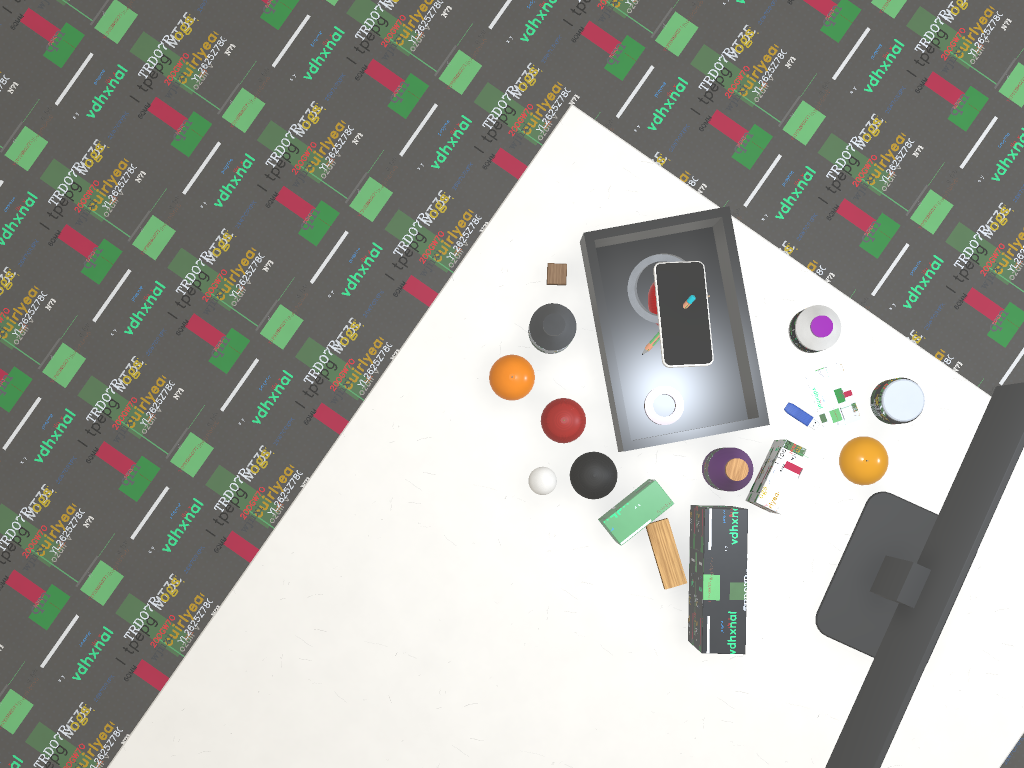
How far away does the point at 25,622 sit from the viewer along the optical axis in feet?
15.78

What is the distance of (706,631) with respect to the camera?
3.83m

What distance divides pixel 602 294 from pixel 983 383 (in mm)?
1117

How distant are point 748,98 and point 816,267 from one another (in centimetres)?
30.2

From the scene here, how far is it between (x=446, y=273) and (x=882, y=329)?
962mm

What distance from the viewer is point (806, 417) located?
409.8 cm

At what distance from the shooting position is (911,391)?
13.100 feet

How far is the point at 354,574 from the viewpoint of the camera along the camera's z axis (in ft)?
13.43

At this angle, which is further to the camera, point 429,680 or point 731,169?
point 731,169

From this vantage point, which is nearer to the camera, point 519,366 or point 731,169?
point 519,366

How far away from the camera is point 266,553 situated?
4094 mm

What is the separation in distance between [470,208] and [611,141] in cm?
75.1

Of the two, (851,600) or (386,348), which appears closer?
(851,600)

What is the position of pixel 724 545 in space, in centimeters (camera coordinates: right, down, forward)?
(27.8, 21.2, 383.1)

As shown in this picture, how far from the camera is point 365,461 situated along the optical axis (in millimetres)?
4099

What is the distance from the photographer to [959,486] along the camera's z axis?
3.91 metres

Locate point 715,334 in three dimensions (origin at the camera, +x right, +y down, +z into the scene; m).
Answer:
(0.286, -0.070, 4.105)

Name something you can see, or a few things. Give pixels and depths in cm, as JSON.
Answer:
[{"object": "bottle", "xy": [552, 328], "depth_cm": 390.2}, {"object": "block", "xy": [556, 274], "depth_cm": 408.2}]
